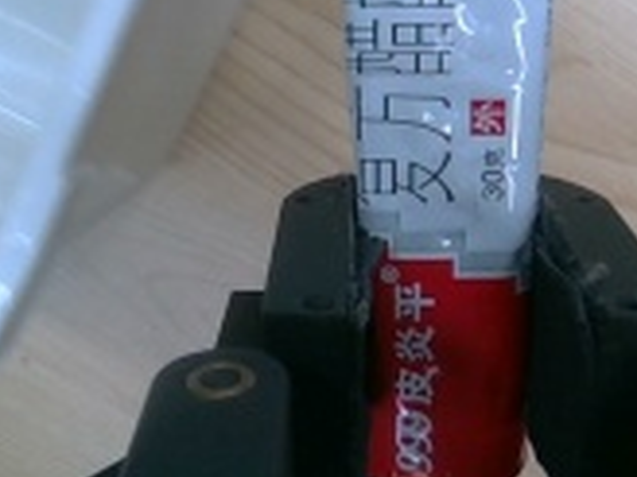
### Please tell me the depth of point (71, 195) as seen from the camera.
26.6 cm.

### Estimate the camera's range to point (584, 9).
23.4 cm.

### Give me the depth of point (413, 211).
9.0 cm.

